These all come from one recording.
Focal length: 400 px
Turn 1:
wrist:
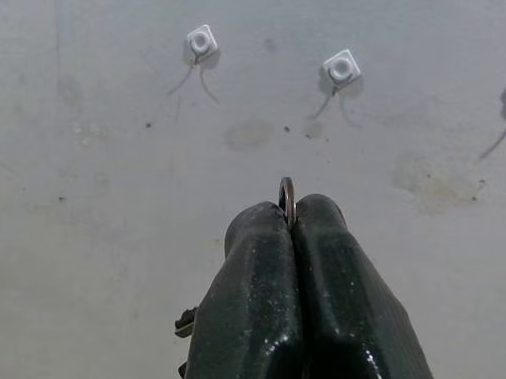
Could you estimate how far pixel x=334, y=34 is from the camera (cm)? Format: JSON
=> {"result_cm": 57.0}
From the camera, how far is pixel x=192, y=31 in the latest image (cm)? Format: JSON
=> {"result_cm": 63.8}
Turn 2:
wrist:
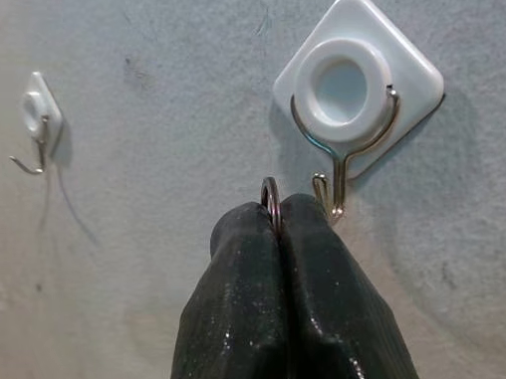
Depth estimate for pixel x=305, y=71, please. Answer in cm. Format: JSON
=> {"result_cm": 11.9}
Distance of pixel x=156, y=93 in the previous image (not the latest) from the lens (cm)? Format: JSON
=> {"result_cm": 68.2}
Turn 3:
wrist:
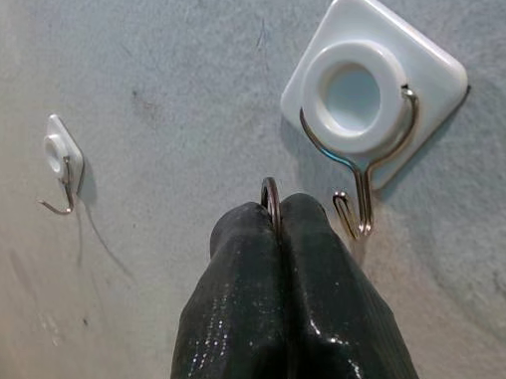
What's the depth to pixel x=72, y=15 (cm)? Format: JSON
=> {"result_cm": 20.0}
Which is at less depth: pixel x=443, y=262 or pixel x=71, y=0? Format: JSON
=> {"result": "pixel x=443, y=262"}
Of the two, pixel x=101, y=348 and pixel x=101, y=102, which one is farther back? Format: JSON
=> {"result": "pixel x=101, y=348"}
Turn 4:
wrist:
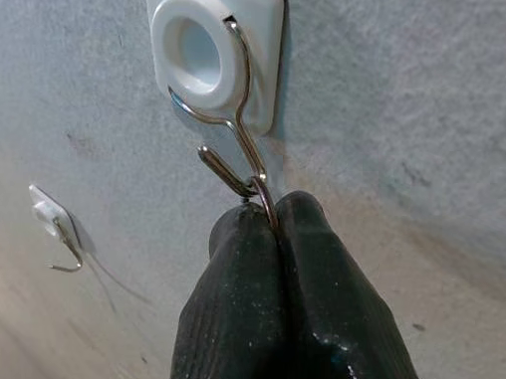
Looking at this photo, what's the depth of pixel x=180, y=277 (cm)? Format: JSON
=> {"result_cm": 20.6}
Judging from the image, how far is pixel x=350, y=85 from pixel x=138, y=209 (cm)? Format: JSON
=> {"result_cm": 13.3}
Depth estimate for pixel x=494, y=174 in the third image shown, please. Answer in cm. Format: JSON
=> {"result_cm": 9.3}
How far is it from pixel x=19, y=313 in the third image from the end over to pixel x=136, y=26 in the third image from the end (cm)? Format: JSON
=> {"result_cm": 34.7}
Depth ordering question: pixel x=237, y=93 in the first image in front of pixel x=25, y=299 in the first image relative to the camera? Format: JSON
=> {"result": true}
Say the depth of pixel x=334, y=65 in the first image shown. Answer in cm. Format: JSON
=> {"result_cm": 57.8}
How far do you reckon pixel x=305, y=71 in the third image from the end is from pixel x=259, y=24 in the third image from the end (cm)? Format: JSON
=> {"result_cm": 3.0}
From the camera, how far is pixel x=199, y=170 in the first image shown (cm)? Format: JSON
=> {"result_cm": 68.8}
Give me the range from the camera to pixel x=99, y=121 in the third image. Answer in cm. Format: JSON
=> {"result_cm": 21.6}
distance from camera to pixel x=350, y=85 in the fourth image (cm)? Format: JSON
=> {"result_cm": 9.1}
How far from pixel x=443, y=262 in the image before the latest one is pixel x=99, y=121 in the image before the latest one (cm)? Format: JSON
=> {"result_cm": 18.2}
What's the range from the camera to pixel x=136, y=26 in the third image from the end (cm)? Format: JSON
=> {"result_cm": 17.8}
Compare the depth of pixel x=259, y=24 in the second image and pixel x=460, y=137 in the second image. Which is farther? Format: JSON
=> {"result": "pixel x=259, y=24 in the second image"}
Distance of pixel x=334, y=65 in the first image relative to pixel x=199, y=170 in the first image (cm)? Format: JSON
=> {"result_cm": 27.9}
